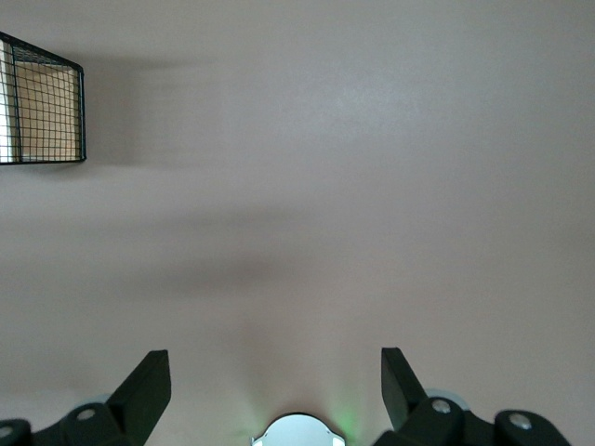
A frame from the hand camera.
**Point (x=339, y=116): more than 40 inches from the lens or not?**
No

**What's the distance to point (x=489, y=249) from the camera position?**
25.4 inches

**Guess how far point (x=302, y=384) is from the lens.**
27.9 inches

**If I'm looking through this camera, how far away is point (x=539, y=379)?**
27.5 inches

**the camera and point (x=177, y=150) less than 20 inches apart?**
No

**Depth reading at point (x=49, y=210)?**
25.3 inches

